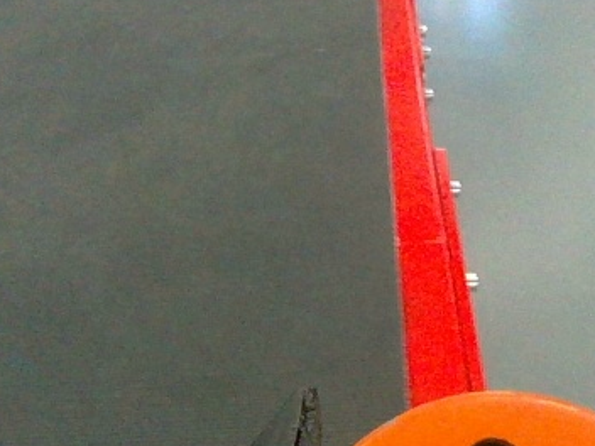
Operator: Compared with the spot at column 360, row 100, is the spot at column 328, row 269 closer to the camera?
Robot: yes
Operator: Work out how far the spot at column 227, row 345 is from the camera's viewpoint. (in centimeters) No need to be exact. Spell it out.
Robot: thirty-six centimetres
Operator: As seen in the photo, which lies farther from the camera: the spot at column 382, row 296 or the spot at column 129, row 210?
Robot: the spot at column 129, row 210
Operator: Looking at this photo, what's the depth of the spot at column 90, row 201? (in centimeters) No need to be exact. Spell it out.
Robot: forty-six centimetres
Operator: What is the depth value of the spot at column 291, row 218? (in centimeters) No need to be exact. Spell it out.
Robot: forty-three centimetres
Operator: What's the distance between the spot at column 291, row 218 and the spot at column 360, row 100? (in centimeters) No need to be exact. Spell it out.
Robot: fourteen centimetres
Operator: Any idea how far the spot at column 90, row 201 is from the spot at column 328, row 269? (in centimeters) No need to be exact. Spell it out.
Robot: seventeen centimetres
